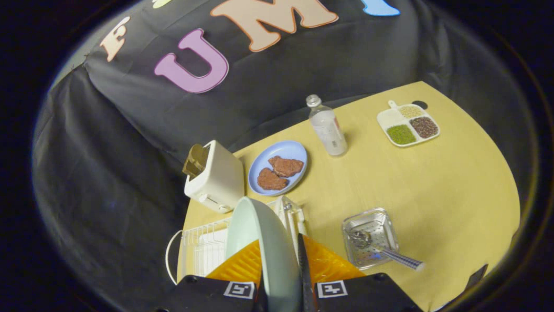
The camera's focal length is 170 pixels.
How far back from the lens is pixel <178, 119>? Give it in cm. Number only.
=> 80.5
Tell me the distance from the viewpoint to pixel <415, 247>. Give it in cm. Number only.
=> 18.9
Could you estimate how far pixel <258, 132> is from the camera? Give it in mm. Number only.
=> 881
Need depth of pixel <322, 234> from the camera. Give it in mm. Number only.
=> 318
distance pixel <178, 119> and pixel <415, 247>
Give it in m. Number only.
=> 1.081
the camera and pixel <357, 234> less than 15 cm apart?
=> no
